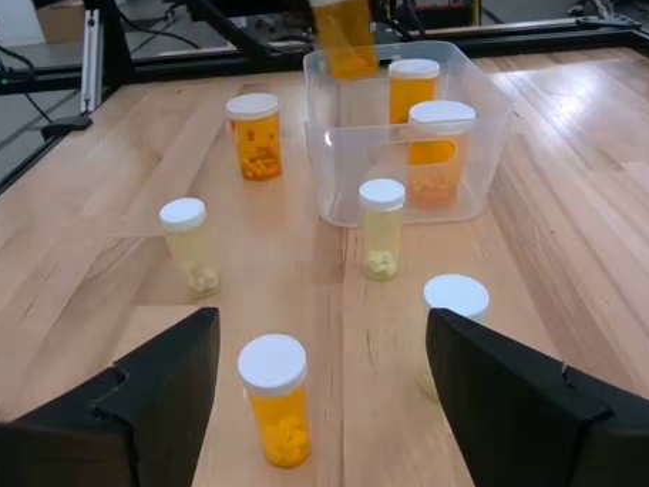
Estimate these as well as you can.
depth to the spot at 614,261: 29.9 cm
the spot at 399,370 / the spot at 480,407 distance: 15.3 cm
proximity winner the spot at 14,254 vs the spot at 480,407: The spot at 480,407
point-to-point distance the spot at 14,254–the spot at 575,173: 44.0 cm
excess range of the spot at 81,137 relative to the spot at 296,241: 17.3 cm
